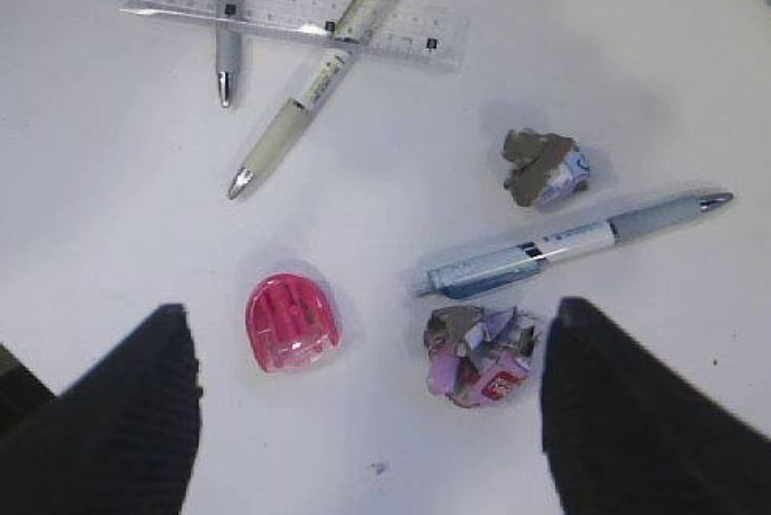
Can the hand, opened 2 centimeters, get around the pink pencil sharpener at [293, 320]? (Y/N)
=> N.
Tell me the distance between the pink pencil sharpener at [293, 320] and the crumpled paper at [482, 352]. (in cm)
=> 8 centimeters.
